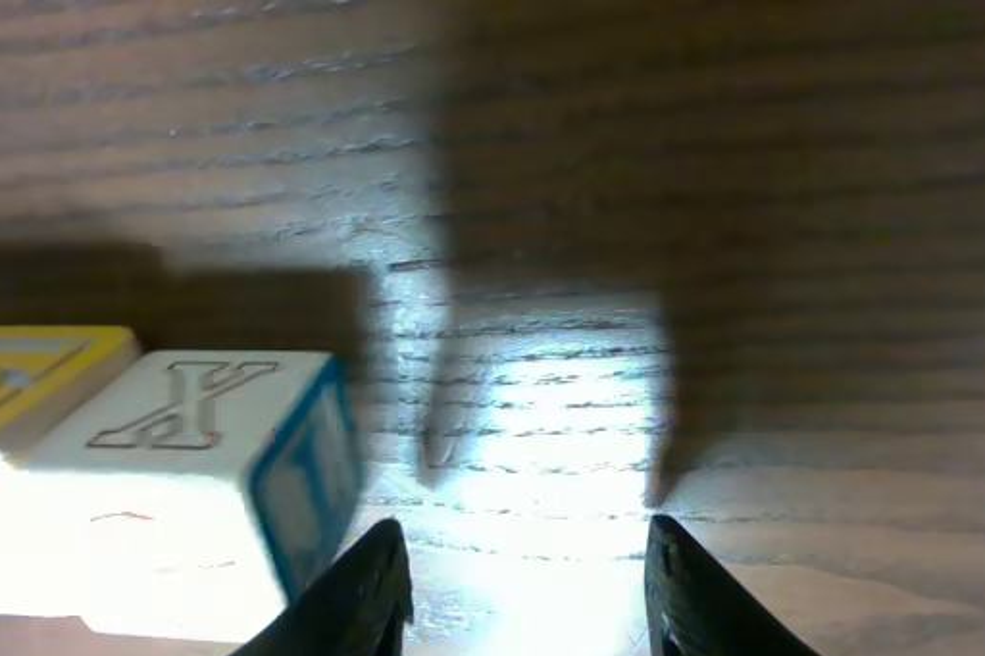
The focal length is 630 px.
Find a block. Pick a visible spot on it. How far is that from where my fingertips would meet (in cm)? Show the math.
Where the fingertips would meet: pixel (514, 573), depth ≈ 9.5 cm
Block: pixel (195, 479), depth ≈ 7.1 cm
Forward = object depth - fingertip depth = 7.1 - 9.5 = -2.4 cm
Right of the fingertips ≈ -3.7 cm
Down from the fingertips ≈ -1.9 cm
Straight-line distance = √(forward² + right² + down²) = √((-2.4)² + (-3.7)² + (-1.9)²) = 4.8 cm
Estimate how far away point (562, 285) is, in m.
0.085
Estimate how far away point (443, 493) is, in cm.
10.6
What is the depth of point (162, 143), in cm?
8.1
